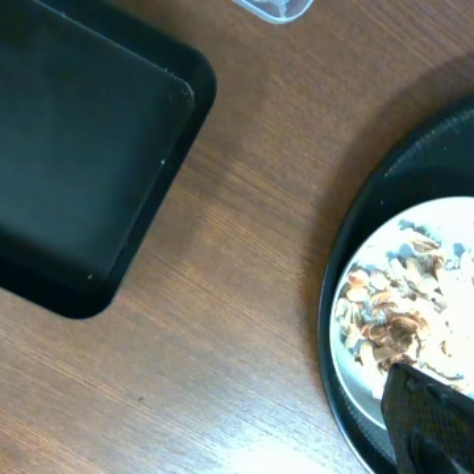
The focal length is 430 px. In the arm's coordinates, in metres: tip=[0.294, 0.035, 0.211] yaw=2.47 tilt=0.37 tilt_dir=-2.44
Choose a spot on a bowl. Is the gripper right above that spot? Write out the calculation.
Bowl: pixel (473, 224)
Spot straight below the gripper: (157, 257)
Offset right in the image ≈ 0.239 m
Offset up in the image ≈ 0.025 m
Image right, in the arm's axes = (cos(yaw), sin(yaw)) = (cos(2.47), sin(2.47)) = (-0.783, 0.622)
Image up, in the arm's axes = (-sin(yaw), cos(yaw)) = (-0.622, -0.783)
Move = offset right × image right + offset up × image up = 0.239 × (-0.783, 0.622) + 0.025 × (-0.622, -0.783) = (-0.203, 0.129) m
New position = tip + move = (0.294, 0.035) + (-0.203, 0.129) = (0.091, 0.164) m
Length of the move = √((-0.203)² + 0.129²) = 0.241 m
Lined up (within 0.02 m)? 0.241 ≥ 0.02, so no
